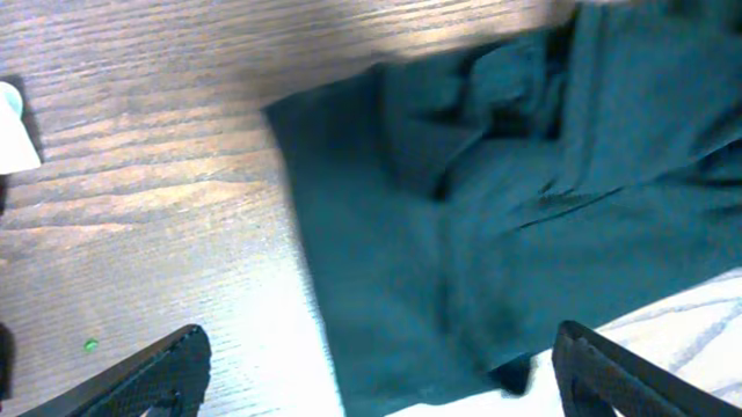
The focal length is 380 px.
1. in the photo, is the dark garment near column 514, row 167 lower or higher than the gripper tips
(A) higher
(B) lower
(A) higher
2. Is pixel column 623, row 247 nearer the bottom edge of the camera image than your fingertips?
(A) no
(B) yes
(A) no
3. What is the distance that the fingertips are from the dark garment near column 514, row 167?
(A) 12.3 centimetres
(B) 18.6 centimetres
(B) 18.6 centimetres
